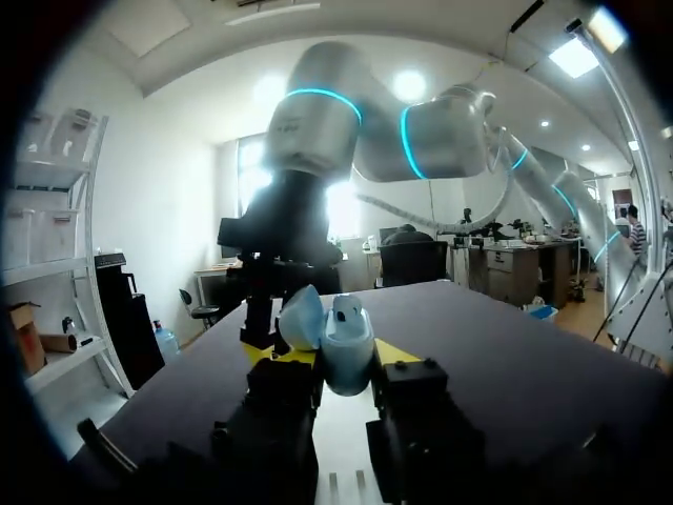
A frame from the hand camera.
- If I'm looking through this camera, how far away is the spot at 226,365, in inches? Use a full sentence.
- The distance from the camera to the spot at 226,365 is 10.9 inches.
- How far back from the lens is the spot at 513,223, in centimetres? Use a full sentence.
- Seen from the camera, the spot at 513,223 lies at a depth of 188.0 centimetres.
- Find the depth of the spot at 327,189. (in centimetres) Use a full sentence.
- From where the picture was taken, the spot at 327,189 is about 19.9 centimetres away.
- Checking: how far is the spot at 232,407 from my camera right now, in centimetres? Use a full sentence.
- The distance from the camera to the spot at 232,407 is 18.3 centimetres.
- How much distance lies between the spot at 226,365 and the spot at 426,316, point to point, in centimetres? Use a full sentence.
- The segment joining the spot at 226,365 and the spot at 426,316 has a length of 37.9 centimetres.
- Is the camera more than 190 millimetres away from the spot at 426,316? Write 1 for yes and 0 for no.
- 1
